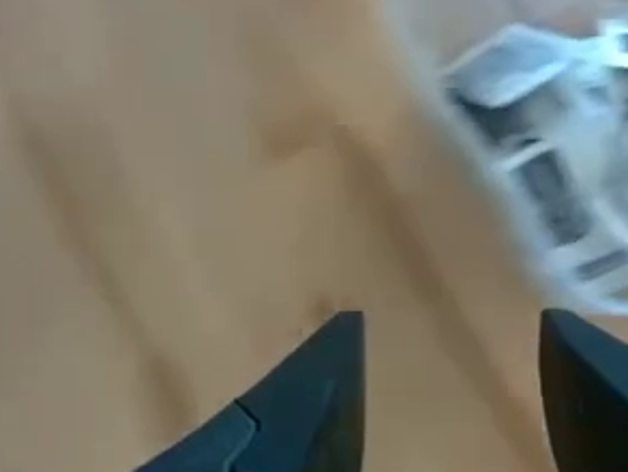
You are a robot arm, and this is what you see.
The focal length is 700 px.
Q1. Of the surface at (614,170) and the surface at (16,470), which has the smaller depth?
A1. The surface at (614,170).

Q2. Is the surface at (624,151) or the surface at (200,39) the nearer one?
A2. the surface at (624,151)

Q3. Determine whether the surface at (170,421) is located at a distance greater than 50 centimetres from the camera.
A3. No

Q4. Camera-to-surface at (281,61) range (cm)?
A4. 30.5 centimetres, roughly.

